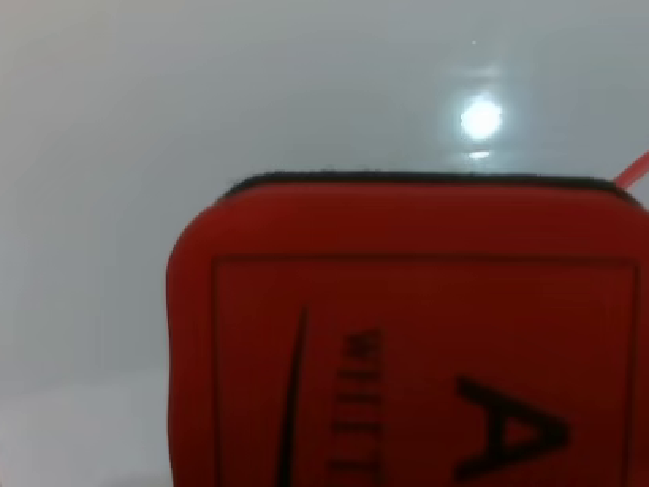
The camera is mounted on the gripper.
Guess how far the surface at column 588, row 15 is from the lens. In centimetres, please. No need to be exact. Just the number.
17
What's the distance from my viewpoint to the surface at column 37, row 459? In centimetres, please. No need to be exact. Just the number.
18
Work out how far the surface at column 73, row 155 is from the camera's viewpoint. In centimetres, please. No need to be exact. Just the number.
17
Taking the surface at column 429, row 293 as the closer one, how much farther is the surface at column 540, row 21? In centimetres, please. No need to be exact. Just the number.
7
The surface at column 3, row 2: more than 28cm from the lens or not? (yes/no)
no
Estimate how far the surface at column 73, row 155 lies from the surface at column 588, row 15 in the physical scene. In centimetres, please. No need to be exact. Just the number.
9
